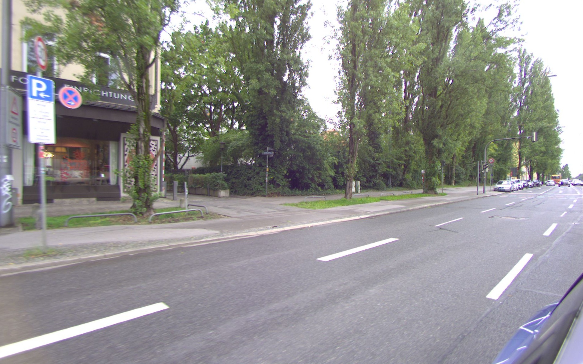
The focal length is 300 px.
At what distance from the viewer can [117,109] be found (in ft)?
46.9

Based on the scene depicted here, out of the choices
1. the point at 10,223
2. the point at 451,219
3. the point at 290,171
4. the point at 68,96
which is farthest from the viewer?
the point at 290,171

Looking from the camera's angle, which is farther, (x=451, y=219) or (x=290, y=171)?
(x=290, y=171)

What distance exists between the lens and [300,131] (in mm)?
22335

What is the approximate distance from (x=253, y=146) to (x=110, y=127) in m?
9.36

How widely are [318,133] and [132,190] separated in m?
16.9

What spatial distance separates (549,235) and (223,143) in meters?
21.8

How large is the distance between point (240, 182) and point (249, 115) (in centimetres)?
504

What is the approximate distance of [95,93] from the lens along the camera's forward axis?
759 centimetres

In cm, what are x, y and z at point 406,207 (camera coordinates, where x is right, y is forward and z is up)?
(613, 1553, -146)

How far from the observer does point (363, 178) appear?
29.5m

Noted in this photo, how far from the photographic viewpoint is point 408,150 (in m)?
34.2

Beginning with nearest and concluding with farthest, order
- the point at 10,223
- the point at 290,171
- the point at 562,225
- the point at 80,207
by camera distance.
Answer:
1. the point at 10,223
2. the point at 562,225
3. the point at 80,207
4. the point at 290,171

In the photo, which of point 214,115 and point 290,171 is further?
point 214,115

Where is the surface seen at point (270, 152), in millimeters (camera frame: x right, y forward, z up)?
(-1214, 21051, 1743)

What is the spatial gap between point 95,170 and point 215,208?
40.1ft

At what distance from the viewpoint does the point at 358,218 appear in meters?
12.2

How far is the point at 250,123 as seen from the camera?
22.8 metres

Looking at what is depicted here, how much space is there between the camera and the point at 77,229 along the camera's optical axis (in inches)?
330

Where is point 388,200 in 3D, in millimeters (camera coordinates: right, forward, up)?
(6393, 19145, -1336)

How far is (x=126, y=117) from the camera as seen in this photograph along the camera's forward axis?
1465 cm

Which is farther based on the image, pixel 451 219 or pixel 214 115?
pixel 214 115

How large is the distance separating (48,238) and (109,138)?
31.4ft
